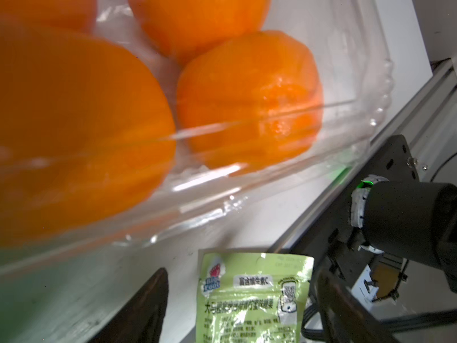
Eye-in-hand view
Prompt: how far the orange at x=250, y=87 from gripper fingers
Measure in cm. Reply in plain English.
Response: Roughly 8 cm.

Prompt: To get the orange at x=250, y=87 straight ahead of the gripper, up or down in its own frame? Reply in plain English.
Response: Move the gripper up.

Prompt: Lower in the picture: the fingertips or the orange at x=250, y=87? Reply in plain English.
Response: The fingertips are lower in the picture.

